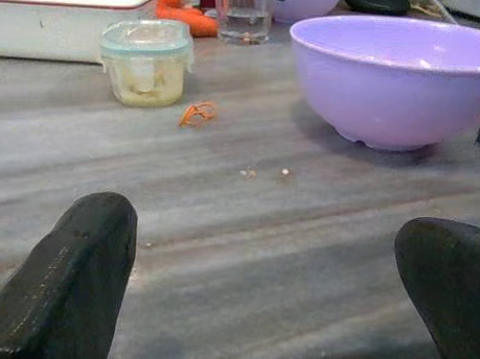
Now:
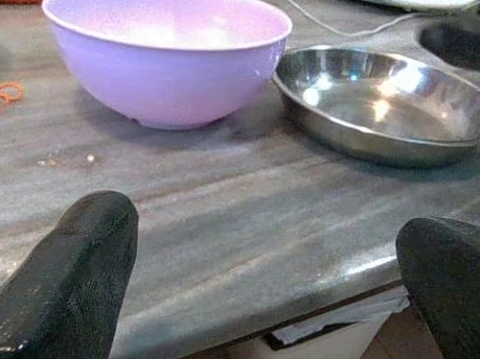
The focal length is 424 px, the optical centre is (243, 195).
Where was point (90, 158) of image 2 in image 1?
[285, 171]
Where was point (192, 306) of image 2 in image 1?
[407, 318]
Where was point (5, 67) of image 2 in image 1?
[197, 89]
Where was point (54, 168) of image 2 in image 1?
[255, 178]
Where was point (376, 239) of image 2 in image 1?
out of view
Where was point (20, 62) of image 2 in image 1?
[208, 85]
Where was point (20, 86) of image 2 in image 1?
[212, 105]
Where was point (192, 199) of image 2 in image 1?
[388, 217]
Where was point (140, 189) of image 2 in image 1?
[335, 203]
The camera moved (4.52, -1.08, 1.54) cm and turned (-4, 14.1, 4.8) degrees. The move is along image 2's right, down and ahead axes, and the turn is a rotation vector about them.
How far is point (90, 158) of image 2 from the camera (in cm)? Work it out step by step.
Match in image 1: (285, 171)
Lens distortion: small
Without the rotation = (285, 171) rotated by (4, -14.1, -4.8) degrees = (177, 142)
Shift in x = 177 − 90 = 87 px
Pixels from centre = 177 − 243 = -66 px
Depth = (focal length × move right − pixels from centre × move ahead) ÷ shift = (424 × 4.52 − (-66) × 1.54) ÷ 87 = (1916.48 − (-101.64)) ÷ 87 = 2018.12 ÷ 87 = 23.2 cm
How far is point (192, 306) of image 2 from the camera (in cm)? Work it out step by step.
Match in image 1: (407, 318)
Lens distortion: small
Without the rotation = (407, 318) rotated by (4, -14.1, -4.8) degrees = (301, 271)
Shift in x = 301 − 192 = 109 px
Pixels from centre = 301 − 243 = 58 px
Depth = (focal length × move right − pixels from centre × move ahead) ÷ shift = (424 × 4.52 − 58 × 1.54) ÷ 109 = (1916.48 − 89.32) ÷ 109 = 1827.16 ÷ 109 = 16.8 cm
